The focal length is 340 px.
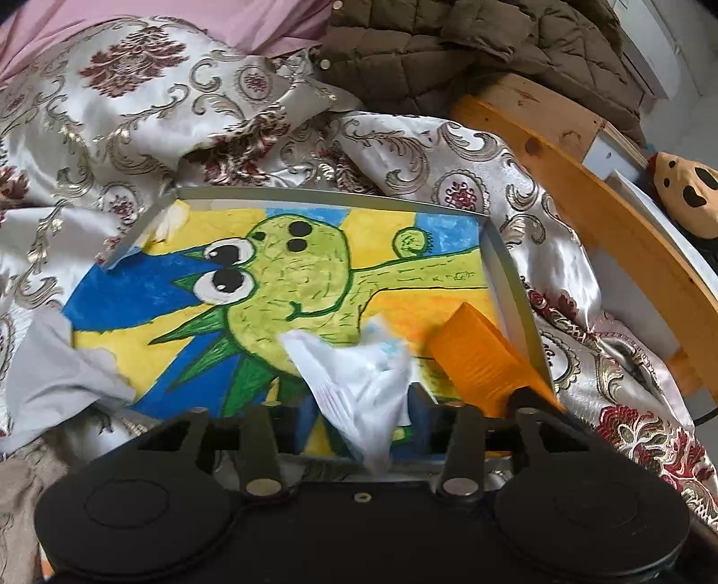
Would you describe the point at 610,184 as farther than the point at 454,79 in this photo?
No

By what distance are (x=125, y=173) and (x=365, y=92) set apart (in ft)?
1.327

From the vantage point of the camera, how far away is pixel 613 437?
0.570 feet

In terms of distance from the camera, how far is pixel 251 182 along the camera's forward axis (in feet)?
1.220

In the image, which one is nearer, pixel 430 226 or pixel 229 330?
pixel 229 330

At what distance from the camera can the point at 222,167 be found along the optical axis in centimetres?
36.1

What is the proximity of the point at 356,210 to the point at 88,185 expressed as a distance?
334 millimetres

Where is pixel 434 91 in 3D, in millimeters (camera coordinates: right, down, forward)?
(114, -348, 446)

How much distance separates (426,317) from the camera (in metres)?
0.267

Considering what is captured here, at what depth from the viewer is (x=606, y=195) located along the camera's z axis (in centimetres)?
26.9

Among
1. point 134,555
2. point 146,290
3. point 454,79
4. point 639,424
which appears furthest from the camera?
point 454,79

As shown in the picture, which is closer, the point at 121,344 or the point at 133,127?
the point at 121,344

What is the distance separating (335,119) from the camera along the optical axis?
0.477m

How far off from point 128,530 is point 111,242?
339 mm

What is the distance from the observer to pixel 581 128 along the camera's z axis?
309 millimetres

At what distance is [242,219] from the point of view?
330mm

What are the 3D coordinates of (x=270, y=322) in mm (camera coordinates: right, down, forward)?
(-71, 9, 252)

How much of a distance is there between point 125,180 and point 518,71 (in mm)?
560

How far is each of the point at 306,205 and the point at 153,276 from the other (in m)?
0.172

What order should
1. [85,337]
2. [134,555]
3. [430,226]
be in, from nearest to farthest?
1. [134,555]
2. [85,337]
3. [430,226]

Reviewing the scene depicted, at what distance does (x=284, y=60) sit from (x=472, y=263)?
700mm

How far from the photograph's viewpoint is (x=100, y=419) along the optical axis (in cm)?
17.3

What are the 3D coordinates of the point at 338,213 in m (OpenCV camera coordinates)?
(-0.026, -0.099, 0.335)
